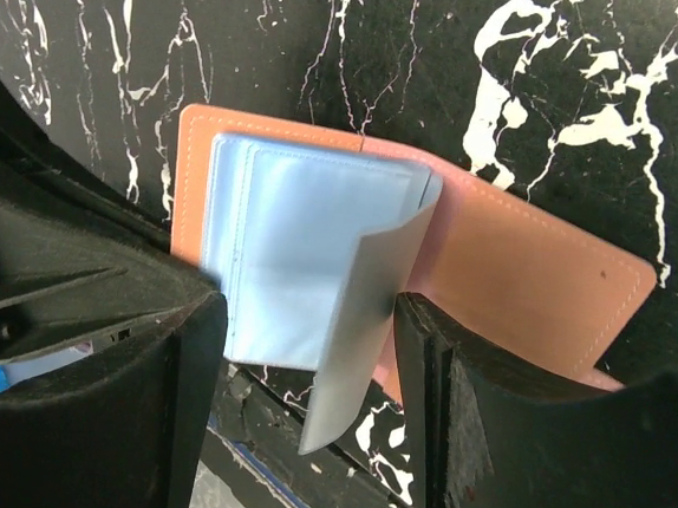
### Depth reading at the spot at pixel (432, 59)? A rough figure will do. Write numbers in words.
six inches

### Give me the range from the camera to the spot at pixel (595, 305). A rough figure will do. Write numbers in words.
five inches

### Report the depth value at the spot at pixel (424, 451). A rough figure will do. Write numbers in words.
four inches

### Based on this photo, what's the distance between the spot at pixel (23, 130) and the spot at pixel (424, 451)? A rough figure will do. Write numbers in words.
six inches

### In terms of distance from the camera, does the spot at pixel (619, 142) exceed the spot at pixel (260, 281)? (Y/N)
N

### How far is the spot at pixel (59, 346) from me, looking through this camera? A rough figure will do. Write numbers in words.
six inches

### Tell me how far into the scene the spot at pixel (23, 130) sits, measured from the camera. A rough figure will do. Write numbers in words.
six inches

